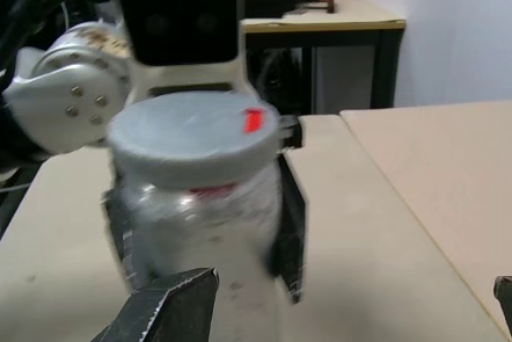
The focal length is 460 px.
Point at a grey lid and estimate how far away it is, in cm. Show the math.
Position in the image: (181, 139)
Edge pixels: (112, 146), (278, 132)
Size in pixels = sqrt((278 - 112)^2 + (146 - 132)^2) = 167 px
Physical size: about 4.6 cm
Depth = focal length * physical size / size in pixels = 460 * 4.6 / 167 = 12.7 cm
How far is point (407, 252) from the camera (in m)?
0.43
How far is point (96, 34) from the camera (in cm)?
22.6
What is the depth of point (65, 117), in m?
0.23
